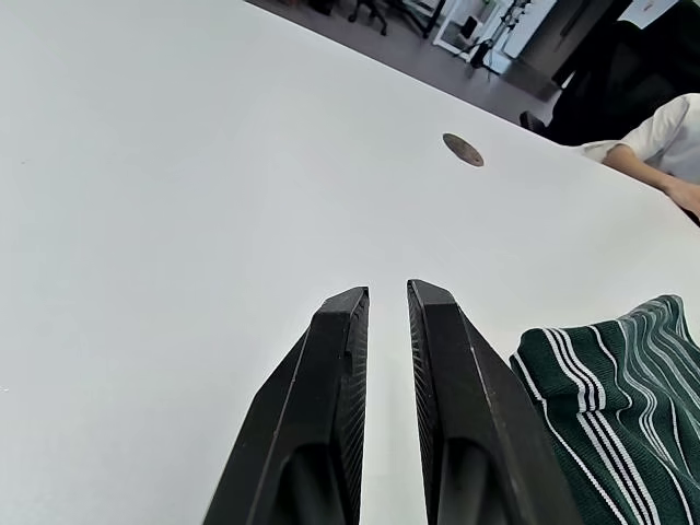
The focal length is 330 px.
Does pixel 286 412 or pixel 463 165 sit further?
pixel 463 165

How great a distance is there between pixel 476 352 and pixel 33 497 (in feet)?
0.434

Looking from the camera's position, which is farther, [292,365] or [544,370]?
[544,370]

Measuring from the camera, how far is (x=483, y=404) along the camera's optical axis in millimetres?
57

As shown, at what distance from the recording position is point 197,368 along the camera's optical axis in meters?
0.134

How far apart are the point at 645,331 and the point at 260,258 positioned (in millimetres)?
308

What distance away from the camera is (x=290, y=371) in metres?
0.064

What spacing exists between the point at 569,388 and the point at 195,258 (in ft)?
0.688

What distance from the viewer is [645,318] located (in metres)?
0.283

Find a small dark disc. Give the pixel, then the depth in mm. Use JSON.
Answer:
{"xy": [464, 150], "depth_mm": 401}

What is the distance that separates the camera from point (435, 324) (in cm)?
7.1

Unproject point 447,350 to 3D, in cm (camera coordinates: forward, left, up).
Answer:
(6.5, -1.7, -1.4)

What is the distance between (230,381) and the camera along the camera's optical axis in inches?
5.35

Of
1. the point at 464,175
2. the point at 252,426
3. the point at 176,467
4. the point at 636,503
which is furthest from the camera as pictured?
the point at 464,175

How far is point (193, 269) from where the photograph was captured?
160 mm

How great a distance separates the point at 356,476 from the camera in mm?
67

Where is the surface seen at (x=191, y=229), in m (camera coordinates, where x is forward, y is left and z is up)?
(0.173, 0.088, 0.028)

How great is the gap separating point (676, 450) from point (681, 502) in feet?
0.165
